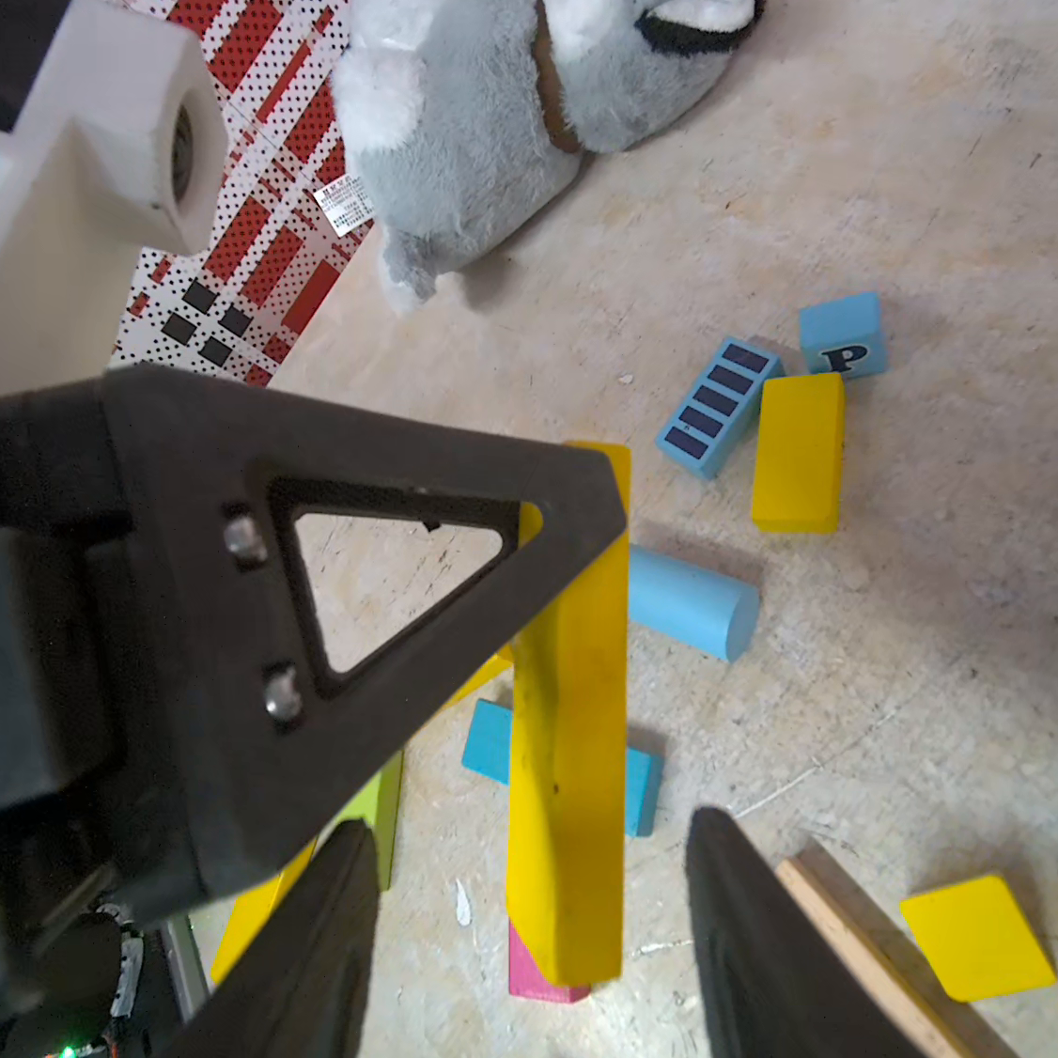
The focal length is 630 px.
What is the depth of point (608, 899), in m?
0.11
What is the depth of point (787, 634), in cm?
24.8
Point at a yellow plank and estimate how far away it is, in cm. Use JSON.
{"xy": [802, 401], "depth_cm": 26.1}
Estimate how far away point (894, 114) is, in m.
0.30
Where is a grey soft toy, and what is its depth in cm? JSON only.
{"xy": [476, 91], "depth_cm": 34.2}
